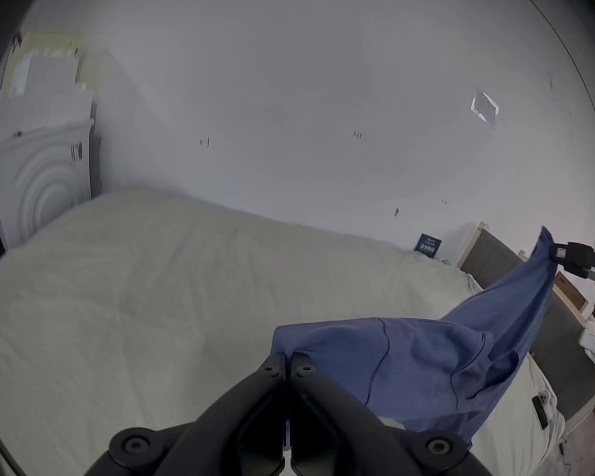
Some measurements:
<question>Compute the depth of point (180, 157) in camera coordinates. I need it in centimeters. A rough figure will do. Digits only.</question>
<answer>89</answer>
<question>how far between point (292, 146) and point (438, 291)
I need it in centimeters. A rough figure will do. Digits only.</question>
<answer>88</answer>
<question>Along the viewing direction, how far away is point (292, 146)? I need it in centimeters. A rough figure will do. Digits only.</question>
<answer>91</answer>
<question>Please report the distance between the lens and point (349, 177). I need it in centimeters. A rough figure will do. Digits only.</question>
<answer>99</answer>
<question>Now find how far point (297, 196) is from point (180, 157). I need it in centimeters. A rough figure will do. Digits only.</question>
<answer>58</answer>
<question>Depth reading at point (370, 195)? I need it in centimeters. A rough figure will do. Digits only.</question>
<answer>103</answer>
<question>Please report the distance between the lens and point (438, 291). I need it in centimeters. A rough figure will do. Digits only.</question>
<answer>80</answer>
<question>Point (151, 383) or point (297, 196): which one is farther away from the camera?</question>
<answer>point (297, 196)</answer>
